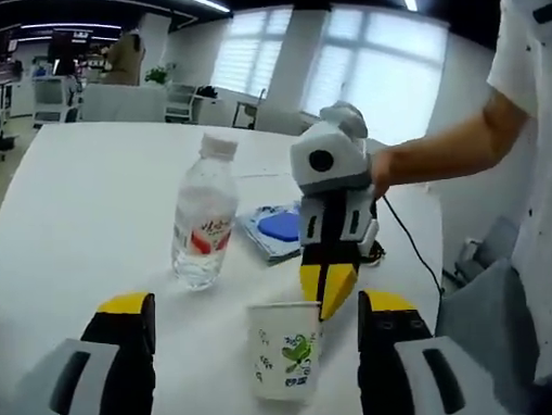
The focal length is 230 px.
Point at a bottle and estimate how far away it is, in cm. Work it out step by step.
Location: (203, 217)
Edge pixels: (176, 208), (234, 217)
Size in pixels = sqrt((234 - 176)**2 + (217 - 208)**2) = 59 px
Real size ~ 5.7 cm
Distance from the camera = focal length * real size / size in pixels = 230 * 5.7 / 59 = 22.2 cm
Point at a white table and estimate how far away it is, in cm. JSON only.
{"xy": [87, 208], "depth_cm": 30.5}
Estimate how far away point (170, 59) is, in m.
5.365
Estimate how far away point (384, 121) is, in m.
2.239
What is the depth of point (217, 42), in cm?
407.4
